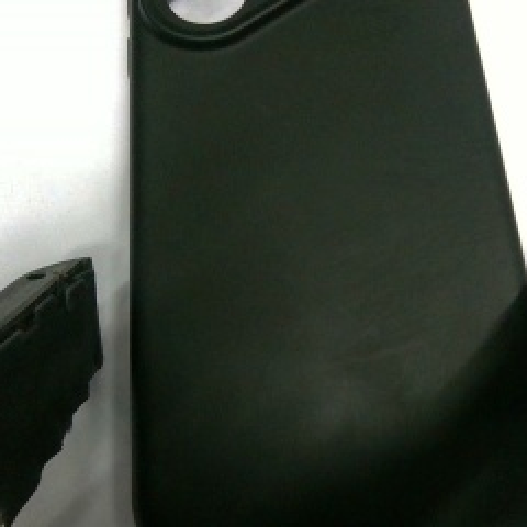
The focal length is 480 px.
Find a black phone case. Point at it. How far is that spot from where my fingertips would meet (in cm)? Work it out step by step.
Where the fingertips would meet: at (312, 296), depth: about 11.4 cm
Black phone case: at (345, 402), depth: about 8.2 cm
Ahead = object depth - fingertip depth = 8.2 - 11.4 = -3.2 cm
Right of the fingertips: about 0.3 cm
Down from the fingertips: about 1.6 cm
Distance = sqrt(ahead^2 + right^2 + down^2) = sqrt((-3.2)^2 + 0.3^2 + 1.6^2) = 3.6 cm
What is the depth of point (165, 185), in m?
0.096
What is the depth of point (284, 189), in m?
0.096
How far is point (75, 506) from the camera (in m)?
0.089
